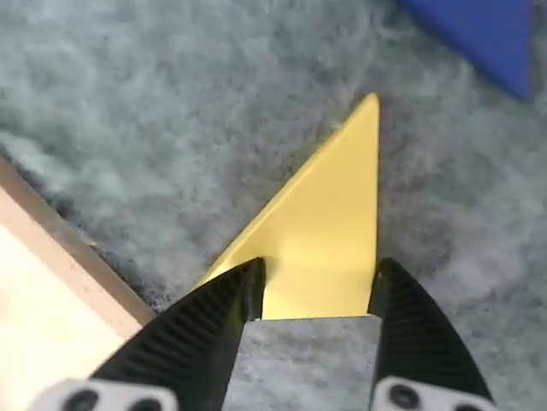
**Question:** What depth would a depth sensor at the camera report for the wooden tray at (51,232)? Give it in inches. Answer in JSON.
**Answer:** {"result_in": 4.6}

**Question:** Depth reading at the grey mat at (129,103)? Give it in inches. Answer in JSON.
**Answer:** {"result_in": 4.2}

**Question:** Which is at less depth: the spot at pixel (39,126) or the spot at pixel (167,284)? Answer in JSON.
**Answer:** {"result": "spot at pixel (39,126)"}

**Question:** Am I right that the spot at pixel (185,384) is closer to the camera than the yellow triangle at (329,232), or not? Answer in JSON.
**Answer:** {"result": true}

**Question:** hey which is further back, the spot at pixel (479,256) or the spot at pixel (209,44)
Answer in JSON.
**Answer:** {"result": "spot at pixel (479,256)"}

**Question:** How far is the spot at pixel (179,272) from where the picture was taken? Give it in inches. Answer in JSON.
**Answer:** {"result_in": 5.1}

